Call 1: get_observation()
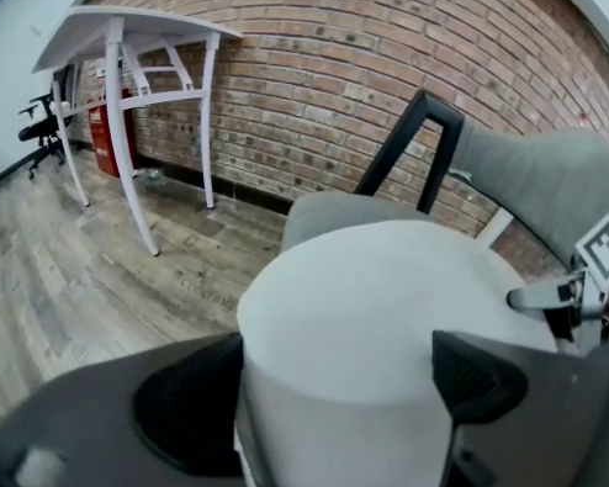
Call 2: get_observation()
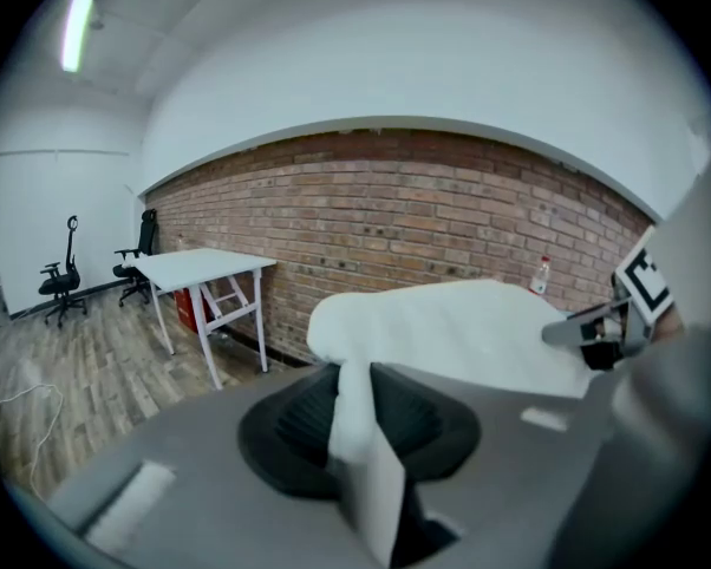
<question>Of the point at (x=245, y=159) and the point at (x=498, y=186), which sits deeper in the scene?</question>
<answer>The point at (x=245, y=159) is more distant.</answer>
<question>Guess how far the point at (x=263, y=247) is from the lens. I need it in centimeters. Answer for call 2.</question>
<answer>I'd estimate 99.5 centimetres.</answer>
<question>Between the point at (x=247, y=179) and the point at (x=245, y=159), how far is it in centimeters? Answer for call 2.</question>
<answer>About 13.5 centimetres.</answer>
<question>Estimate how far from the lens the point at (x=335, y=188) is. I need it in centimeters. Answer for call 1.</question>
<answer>The point at (x=335, y=188) sits about 77.7 centimetres away.</answer>
